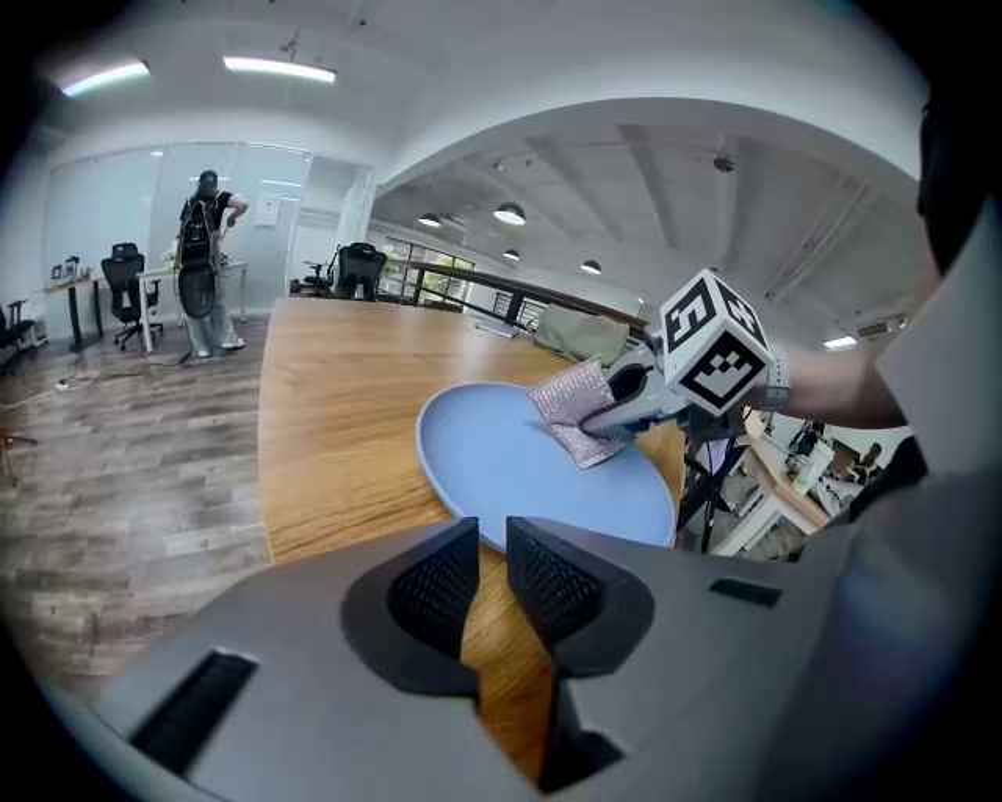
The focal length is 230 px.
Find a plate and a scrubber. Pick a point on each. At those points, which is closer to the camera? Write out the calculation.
Plate: at (517, 462), depth ≈ 22.7 cm
Scrubber: at (570, 411), depth ≈ 26.3 cm
Depths: 22.7 < 26.3
Answer: plate
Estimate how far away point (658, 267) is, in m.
4.771
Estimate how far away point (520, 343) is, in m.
0.821
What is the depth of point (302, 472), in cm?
14.3
